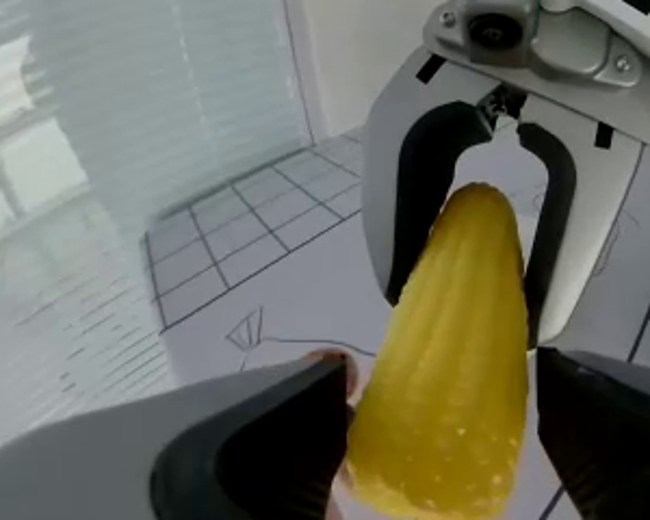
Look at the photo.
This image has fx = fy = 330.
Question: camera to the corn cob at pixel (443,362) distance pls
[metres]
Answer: 0.084 m

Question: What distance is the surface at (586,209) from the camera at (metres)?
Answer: 0.096 m

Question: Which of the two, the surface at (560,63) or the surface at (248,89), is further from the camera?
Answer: the surface at (248,89)

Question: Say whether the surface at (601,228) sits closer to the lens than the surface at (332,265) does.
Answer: yes

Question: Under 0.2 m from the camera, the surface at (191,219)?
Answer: no

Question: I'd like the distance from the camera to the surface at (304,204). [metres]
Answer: 0.413 m

